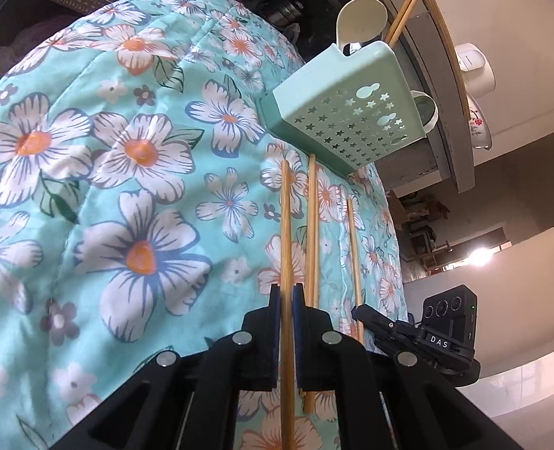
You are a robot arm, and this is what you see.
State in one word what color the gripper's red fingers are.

Black

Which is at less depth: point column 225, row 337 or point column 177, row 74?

point column 225, row 337

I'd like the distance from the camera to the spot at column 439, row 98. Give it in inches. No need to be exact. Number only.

15

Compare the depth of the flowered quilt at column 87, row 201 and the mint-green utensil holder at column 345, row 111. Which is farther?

mint-green utensil holder

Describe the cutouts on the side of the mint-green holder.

The side has small star-shaped cutouts along with a few larger rounded ones.

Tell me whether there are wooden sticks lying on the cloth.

Yes, wooden sticks are lying on the cloth.

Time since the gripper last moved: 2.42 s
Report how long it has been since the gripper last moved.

2.42 seconds

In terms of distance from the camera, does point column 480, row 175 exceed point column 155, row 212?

Yes

